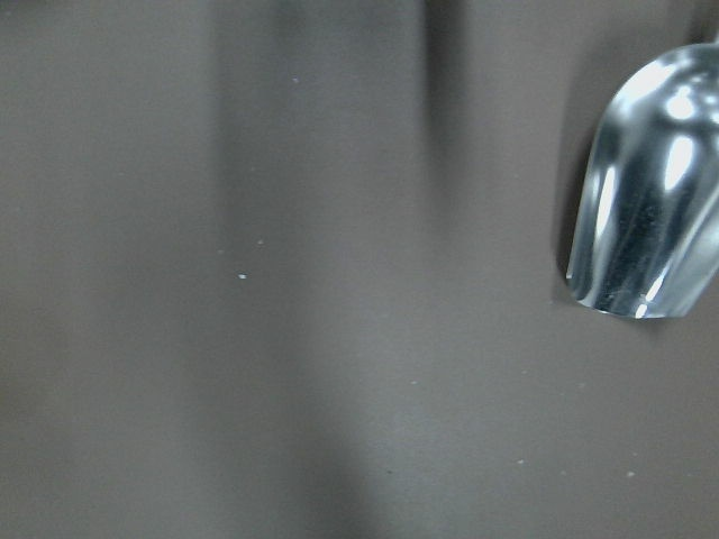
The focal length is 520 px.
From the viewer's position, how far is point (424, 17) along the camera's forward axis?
0.975ft

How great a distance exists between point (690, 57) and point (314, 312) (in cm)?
24.4

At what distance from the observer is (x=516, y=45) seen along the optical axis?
11.75 inches

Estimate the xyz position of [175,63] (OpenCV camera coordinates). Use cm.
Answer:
(-10.7, -11.8, 29.9)

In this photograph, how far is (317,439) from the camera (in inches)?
12.47

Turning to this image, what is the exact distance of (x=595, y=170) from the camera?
0.28 meters

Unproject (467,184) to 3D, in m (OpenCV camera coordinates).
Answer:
(0.063, -0.049, 0.305)

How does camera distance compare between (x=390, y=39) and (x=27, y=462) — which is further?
(x=27, y=462)

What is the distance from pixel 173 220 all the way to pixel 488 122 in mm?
193

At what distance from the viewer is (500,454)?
317mm

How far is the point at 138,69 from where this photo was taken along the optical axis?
11.79 inches

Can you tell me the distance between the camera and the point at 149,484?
12.56 inches

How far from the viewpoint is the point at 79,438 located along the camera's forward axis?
317mm

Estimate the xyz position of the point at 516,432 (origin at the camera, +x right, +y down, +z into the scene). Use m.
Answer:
(0.095, 0.101, 0.316)

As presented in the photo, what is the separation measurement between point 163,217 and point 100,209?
0.123 ft

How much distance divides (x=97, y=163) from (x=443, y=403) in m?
0.25

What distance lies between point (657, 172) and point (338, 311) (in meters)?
0.19

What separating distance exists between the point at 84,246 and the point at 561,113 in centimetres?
29.0

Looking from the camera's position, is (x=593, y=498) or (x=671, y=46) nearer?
(x=671, y=46)

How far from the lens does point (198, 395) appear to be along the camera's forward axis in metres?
0.32
